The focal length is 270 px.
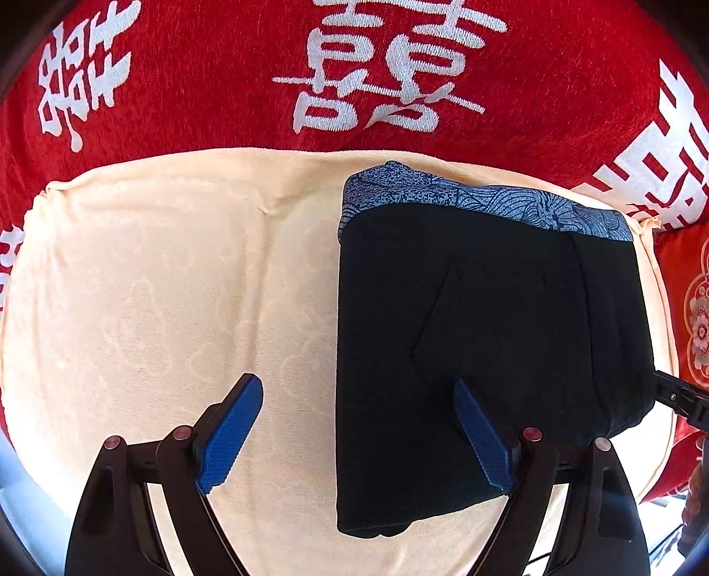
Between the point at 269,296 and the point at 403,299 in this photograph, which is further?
the point at 269,296

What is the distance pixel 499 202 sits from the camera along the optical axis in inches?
5.85

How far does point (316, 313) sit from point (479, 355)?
122mm

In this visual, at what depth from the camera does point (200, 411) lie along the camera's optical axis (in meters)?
0.174

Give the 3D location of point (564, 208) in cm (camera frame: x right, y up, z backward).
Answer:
(16.3, 7.4, -15.7)

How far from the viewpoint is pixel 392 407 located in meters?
0.112

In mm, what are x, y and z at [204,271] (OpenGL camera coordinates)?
(-123, 26, -198)

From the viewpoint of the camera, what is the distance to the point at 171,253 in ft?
0.643

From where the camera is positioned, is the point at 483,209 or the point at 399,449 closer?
the point at 399,449

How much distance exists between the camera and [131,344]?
0.174m

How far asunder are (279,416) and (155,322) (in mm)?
128

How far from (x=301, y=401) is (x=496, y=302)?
5.75 inches

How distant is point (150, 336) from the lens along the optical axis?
7.03 inches

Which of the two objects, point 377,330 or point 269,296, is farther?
point 269,296

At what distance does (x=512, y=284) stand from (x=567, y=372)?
0.065 meters

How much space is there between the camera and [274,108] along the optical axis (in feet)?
0.620

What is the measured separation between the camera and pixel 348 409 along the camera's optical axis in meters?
0.116
